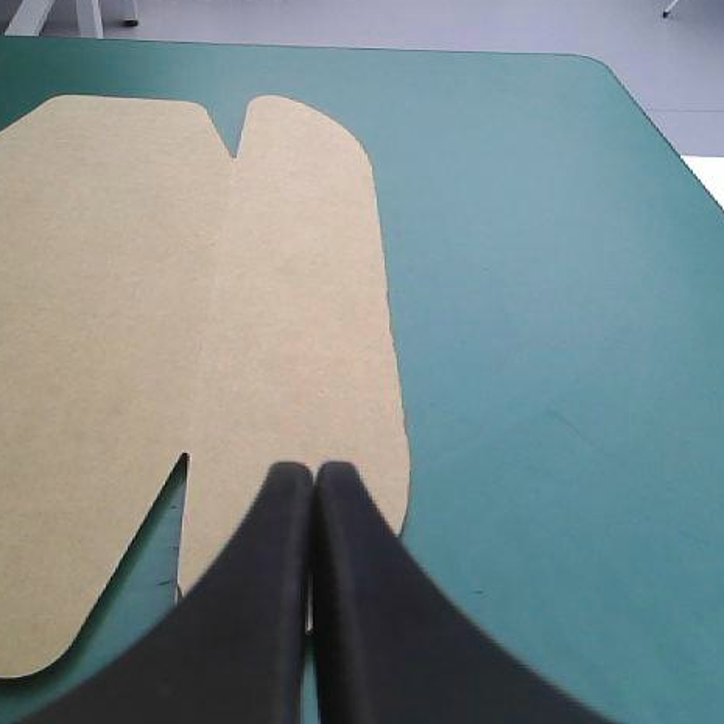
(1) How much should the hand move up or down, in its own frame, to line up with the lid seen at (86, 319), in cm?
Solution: down 7.5 cm
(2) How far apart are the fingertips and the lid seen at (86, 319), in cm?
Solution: 31.3 cm
